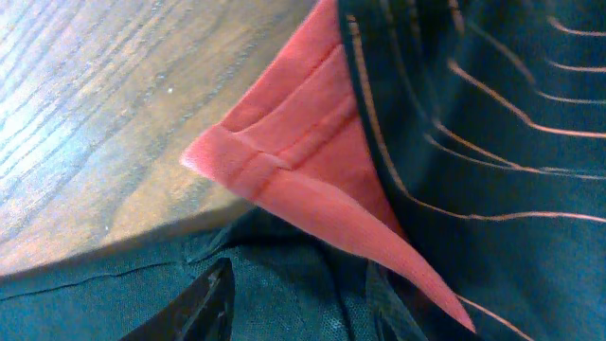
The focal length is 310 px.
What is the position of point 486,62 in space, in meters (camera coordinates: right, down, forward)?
(0.050, -0.028, 0.082)

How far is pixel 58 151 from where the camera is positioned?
0.463 ft

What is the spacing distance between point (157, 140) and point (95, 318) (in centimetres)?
9.6

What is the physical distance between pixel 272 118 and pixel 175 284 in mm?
80

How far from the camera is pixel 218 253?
0.117 metres

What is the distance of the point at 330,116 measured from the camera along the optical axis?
9.7cm

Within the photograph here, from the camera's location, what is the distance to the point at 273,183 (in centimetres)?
10.1

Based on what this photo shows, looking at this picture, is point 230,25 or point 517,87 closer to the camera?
point 517,87

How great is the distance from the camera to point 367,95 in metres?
0.093

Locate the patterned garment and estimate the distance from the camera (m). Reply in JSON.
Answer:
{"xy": [493, 142], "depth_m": 0.084}

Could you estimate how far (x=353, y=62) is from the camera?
9.2 centimetres

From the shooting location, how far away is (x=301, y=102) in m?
0.099

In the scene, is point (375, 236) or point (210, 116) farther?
point (210, 116)

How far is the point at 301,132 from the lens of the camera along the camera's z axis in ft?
0.326

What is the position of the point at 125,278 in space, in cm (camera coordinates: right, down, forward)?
(-7.8, 4.9, 13.6)

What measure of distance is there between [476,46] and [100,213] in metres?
0.156

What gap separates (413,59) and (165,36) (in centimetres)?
9.0

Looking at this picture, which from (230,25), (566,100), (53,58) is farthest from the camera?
(53,58)
